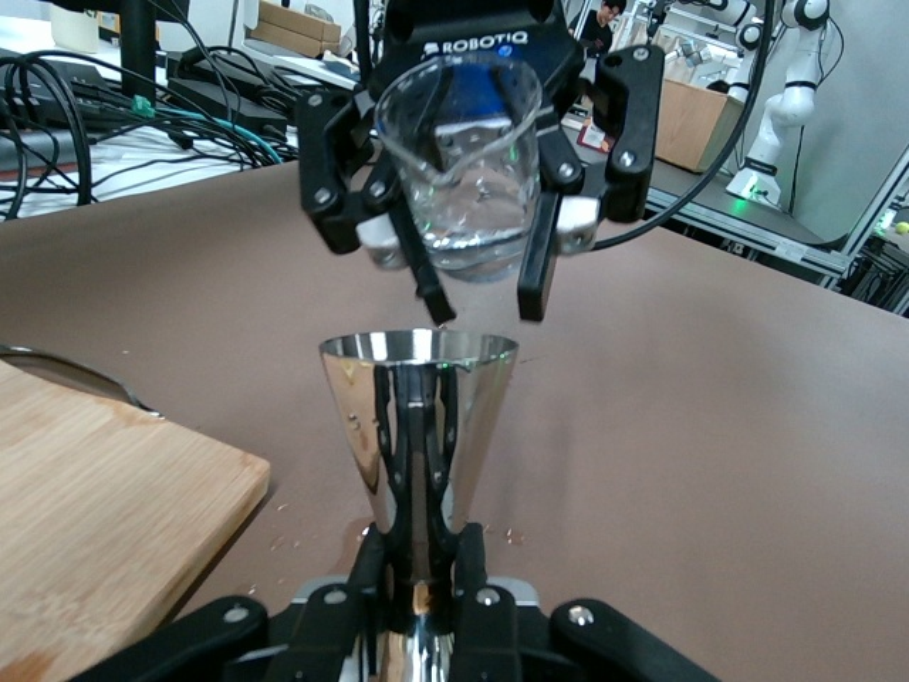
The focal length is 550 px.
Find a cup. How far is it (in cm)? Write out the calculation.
Location: (456, 120)
Edges: (458, 54), (458, 277)
Span in pixels = 277 - 54 = 223 px
True span ≈ 7.5 cm
Depth = focal length * true span / span in pixels = 550 * 7.5 / 223 = 18.5 cm
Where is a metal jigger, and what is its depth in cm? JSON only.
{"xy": [418, 391], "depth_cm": 10.1}
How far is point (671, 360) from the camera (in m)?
0.55
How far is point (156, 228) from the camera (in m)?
0.47
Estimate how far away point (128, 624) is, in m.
0.18
